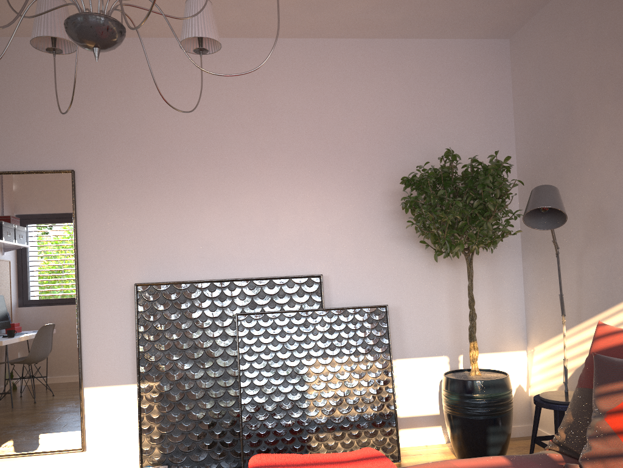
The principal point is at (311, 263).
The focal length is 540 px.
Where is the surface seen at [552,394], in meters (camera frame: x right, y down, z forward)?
(1.36, 0.74, 3.05)

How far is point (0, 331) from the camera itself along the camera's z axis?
11.5 feet

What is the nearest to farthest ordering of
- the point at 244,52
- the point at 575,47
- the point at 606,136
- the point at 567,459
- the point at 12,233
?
1. the point at 567,459
2. the point at 606,136
3. the point at 575,47
4. the point at 12,233
5. the point at 244,52

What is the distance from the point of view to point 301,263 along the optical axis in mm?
3759

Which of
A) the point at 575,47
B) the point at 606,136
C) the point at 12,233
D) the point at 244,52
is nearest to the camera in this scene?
the point at 606,136

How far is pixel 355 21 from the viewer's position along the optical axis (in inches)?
141

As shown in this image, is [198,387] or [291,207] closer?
[198,387]

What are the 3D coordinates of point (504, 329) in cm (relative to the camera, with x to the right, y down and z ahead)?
(141, 48, 392)

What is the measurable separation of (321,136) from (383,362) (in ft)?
5.32

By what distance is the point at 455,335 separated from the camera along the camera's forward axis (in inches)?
152

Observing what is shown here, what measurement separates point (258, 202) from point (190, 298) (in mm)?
804

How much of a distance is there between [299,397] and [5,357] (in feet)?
6.32

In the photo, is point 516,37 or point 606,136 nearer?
point 606,136

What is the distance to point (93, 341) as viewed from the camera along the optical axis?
11.7 ft

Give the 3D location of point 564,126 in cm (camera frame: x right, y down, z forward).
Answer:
(158, -86, 336)

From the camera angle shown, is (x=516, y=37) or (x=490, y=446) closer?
(x=490, y=446)

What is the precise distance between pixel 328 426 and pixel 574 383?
157 centimetres

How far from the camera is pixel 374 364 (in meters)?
3.59

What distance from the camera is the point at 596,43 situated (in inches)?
119

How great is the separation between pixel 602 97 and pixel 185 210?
8.63ft

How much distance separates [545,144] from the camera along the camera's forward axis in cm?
358

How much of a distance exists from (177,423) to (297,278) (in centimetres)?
122

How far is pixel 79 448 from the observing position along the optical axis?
353 cm
